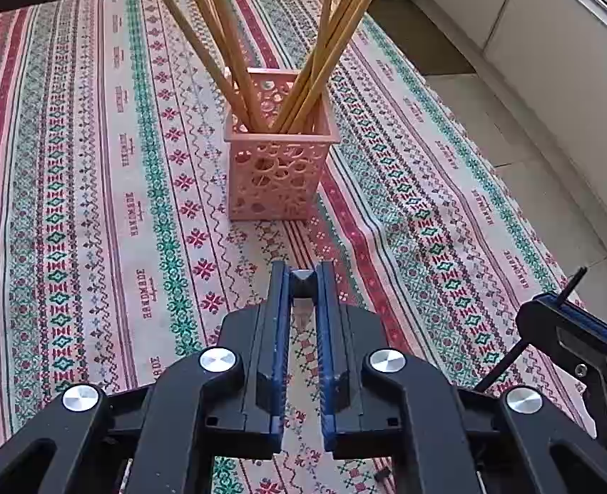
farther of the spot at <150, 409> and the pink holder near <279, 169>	the pink holder near <279, 169>
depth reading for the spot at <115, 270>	32 cm
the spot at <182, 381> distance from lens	8 cm
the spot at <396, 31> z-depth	109 cm
